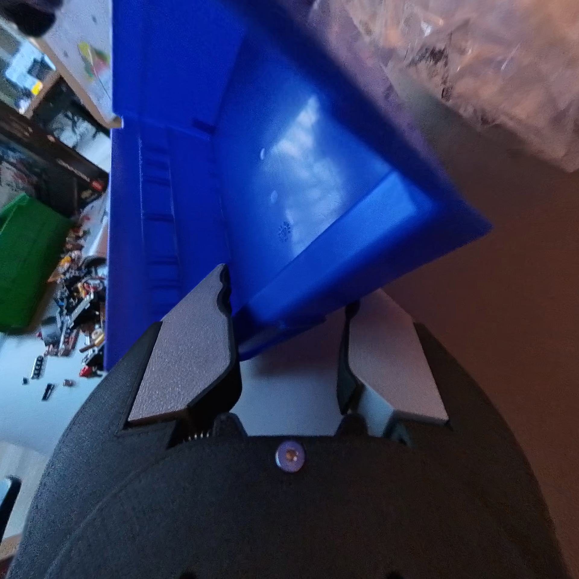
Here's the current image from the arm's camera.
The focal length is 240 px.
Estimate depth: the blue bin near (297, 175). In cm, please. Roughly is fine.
15
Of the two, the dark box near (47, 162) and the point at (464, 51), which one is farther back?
dark box near (47, 162)
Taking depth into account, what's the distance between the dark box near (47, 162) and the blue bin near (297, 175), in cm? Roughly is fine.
66
